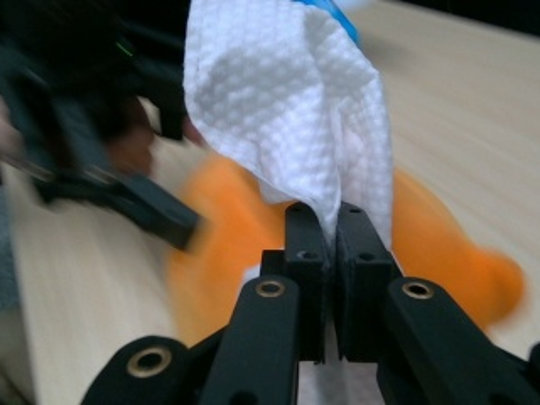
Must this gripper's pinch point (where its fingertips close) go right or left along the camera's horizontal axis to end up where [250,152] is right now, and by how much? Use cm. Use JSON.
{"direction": "left", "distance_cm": 1.9}

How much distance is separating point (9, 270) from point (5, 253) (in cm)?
8.1

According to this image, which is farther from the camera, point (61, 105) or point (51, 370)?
point (51, 370)

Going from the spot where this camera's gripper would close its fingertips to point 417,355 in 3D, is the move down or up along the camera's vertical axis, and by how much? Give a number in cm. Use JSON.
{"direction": "down", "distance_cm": 1.6}

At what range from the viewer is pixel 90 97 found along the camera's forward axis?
0.181m

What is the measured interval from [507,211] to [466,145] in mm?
80

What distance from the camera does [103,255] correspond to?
0.263 m

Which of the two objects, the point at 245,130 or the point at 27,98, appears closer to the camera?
the point at 245,130

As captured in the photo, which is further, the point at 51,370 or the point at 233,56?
the point at 51,370

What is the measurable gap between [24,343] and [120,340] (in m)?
0.149

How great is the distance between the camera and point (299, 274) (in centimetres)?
7.4

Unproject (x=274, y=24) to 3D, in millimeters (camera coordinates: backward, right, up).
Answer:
(-100, 1, 49)

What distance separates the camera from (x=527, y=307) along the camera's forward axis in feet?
0.653

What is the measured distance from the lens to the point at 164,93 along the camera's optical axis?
194 mm

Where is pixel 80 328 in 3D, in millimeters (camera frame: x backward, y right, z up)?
(-223, -113, -75)

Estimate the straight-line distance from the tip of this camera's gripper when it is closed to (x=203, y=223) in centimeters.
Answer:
3.6

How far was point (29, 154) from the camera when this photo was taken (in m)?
0.149

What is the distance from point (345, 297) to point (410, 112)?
323 mm

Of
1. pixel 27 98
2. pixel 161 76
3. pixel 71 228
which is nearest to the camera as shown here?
pixel 27 98

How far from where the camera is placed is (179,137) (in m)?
0.222

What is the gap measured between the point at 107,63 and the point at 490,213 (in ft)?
0.842

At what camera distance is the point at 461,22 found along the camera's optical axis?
0.503m

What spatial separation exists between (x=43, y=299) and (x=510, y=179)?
1.120ft

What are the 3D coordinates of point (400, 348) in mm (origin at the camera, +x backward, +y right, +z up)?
(-64, 23, -26)

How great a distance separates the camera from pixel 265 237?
0.105 metres

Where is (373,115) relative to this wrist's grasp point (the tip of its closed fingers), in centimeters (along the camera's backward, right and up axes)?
(-0.2, 1.9, 3.4)

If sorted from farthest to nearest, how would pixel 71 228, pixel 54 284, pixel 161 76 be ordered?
pixel 71 228, pixel 54 284, pixel 161 76
